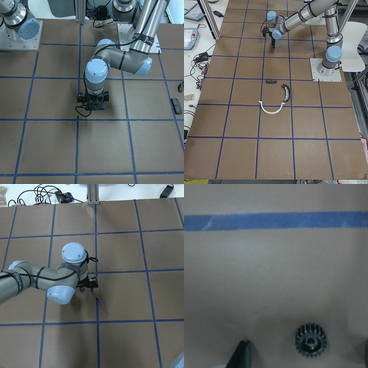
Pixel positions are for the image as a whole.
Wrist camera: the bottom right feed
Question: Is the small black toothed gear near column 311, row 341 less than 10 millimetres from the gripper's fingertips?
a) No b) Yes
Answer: a) No

